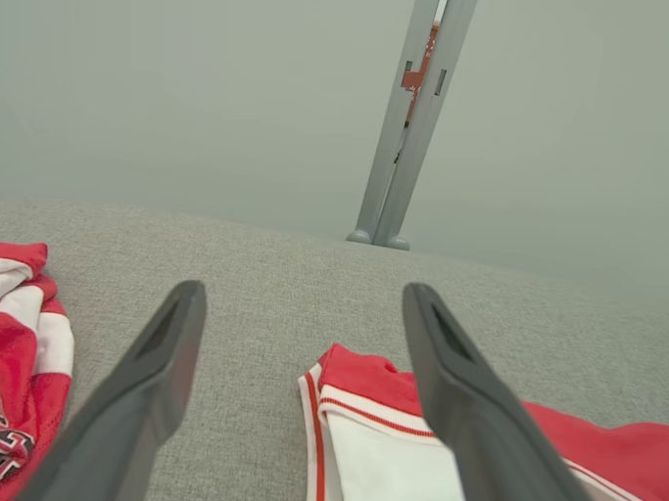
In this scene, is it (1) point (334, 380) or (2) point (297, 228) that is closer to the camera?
(1) point (334, 380)

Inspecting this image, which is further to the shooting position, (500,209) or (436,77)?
(500,209)

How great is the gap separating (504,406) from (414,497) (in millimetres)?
128

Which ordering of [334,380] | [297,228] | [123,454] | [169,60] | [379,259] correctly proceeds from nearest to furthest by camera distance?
[123,454]
[334,380]
[379,259]
[169,60]
[297,228]

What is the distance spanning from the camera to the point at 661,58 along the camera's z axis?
0.70 m

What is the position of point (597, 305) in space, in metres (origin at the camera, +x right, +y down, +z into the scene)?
(0.231, 0.049, 0.442)

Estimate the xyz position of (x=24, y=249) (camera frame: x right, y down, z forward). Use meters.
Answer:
(-0.180, -0.001, 0.262)

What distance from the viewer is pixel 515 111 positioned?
0.71 m

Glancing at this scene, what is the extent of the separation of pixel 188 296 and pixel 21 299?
186mm

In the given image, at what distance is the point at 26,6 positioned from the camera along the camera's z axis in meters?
0.59

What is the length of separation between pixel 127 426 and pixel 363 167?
690 millimetres

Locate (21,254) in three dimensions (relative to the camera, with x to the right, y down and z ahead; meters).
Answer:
(-0.174, 0.002, 0.250)

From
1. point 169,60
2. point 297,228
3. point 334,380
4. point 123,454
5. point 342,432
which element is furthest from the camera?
point 297,228

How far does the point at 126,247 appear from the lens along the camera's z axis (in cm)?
35.3

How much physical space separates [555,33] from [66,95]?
670 millimetres

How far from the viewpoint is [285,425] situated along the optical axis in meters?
0.23

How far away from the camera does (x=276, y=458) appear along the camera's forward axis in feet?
0.71

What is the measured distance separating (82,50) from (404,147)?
18.37 inches

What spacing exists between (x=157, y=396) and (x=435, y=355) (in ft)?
0.15

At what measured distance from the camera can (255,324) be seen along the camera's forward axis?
0.30 m

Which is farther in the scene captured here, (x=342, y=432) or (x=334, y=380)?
(x=334, y=380)

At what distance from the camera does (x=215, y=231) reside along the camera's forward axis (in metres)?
0.41

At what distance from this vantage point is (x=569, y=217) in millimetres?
803
